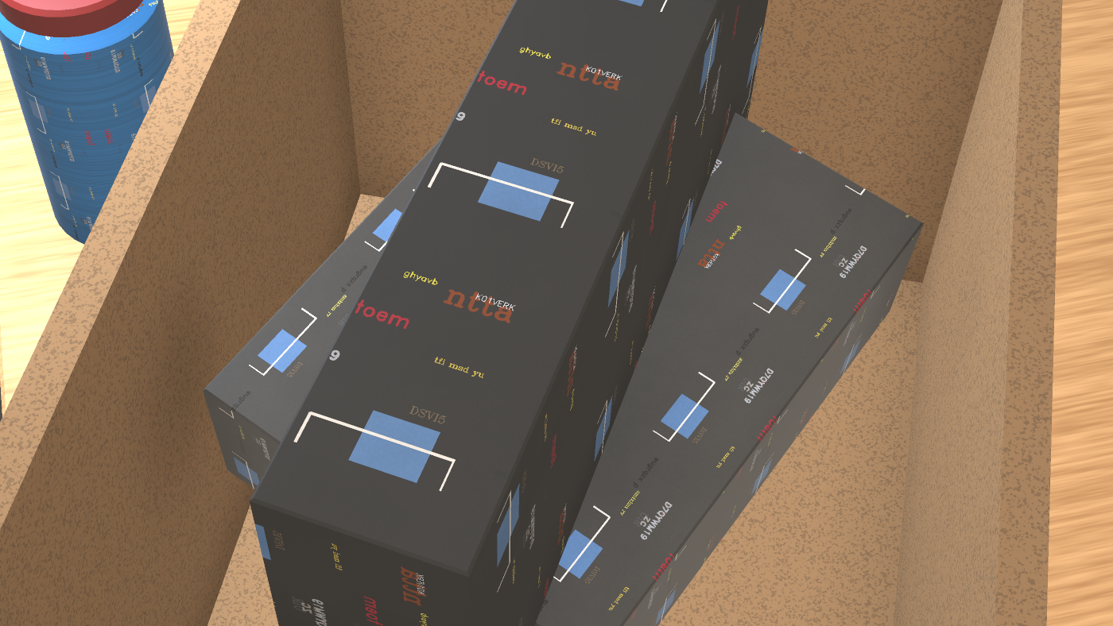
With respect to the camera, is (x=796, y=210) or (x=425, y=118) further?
(x=425, y=118)

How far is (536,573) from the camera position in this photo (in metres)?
0.522

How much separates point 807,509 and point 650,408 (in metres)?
0.187

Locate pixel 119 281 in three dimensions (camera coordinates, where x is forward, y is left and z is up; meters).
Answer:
(0.552, 0.136, 0.010)

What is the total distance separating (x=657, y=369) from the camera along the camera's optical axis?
59.9 centimetres

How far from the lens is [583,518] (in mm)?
571

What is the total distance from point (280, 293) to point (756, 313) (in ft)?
0.746

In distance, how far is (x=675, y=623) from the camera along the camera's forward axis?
0.719 meters

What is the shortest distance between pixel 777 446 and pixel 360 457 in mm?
231

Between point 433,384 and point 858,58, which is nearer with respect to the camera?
point 433,384

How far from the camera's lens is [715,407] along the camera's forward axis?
0.592 metres

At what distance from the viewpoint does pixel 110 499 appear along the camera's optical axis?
0.576 metres

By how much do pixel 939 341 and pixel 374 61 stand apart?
0.903 feet

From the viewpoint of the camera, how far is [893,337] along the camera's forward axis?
0.812 meters

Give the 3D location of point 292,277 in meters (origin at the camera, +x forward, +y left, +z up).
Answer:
(0.758, 0.113, 0.015)

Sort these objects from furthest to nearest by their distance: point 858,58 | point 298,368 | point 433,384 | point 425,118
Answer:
1. point 425,118
2. point 858,58
3. point 298,368
4. point 433,384

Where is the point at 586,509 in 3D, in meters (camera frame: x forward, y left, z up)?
(0.572, -0.010, -0.064)

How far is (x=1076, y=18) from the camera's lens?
95.2 cm

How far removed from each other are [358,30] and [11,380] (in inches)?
8.69

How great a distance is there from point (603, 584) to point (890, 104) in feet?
0.939

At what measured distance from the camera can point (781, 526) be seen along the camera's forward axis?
2.456 feet

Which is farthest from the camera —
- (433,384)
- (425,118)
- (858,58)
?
(425,118)
